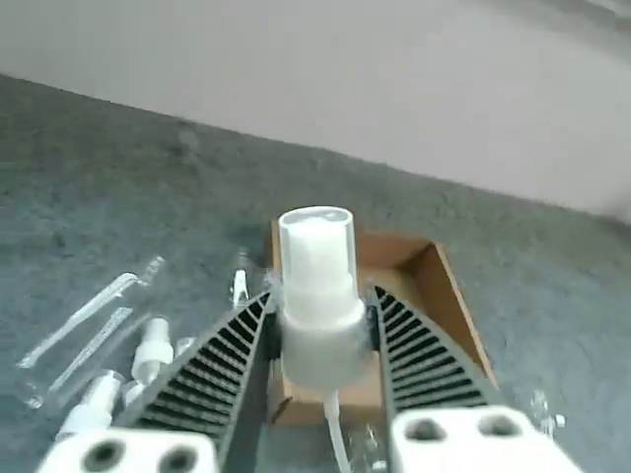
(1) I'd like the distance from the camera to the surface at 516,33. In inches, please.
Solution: 17.1 in.
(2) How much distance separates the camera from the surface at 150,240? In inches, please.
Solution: 13.9 in.
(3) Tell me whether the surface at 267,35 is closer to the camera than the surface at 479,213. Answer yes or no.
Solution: Yes.
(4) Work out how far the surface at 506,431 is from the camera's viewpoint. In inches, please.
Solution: 3.0 in.
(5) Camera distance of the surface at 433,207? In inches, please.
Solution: 20.2 in.
